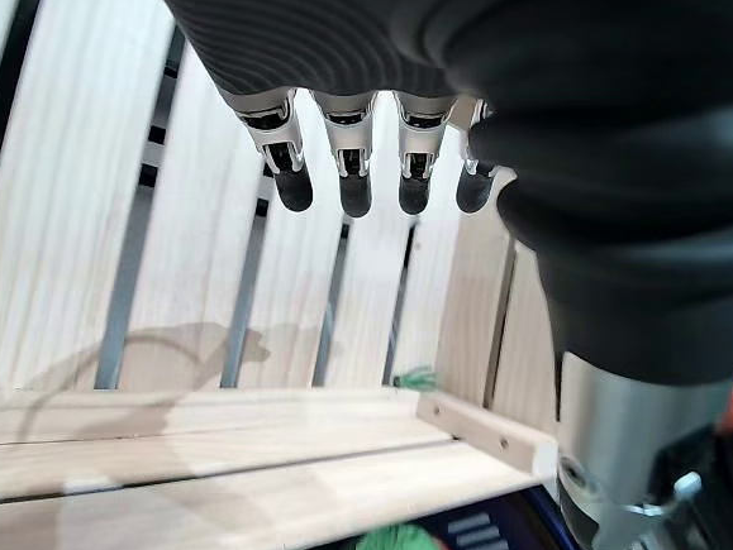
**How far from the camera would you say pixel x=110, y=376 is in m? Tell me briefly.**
Depth: 0.250m.

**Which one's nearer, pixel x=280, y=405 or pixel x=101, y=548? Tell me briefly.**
Pretty sure it's pixel x=101, y=548.

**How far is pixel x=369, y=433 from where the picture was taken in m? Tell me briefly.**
Its depth is about 0.272m.

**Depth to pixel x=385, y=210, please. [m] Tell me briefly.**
Pixel x=385, y=210 sits about 0.346m away.

